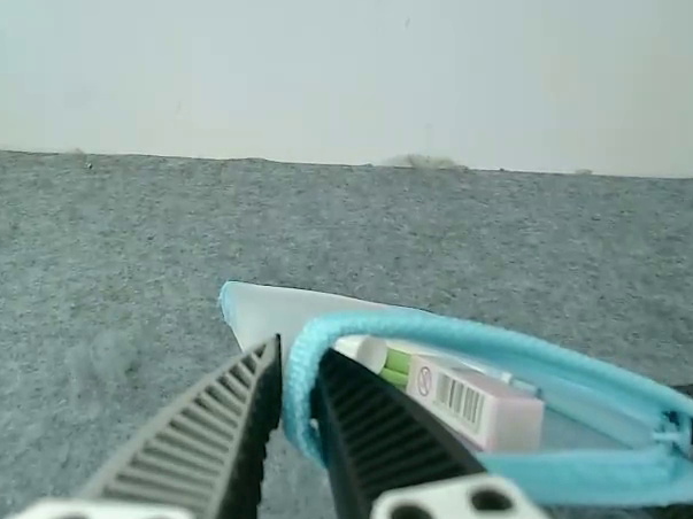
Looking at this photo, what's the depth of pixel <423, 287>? roughly 36.4 cm
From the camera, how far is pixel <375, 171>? roughly 49.4 cm
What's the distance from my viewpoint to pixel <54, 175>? roughly 45.9 cm
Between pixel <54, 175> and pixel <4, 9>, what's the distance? roughly 14.7 cm
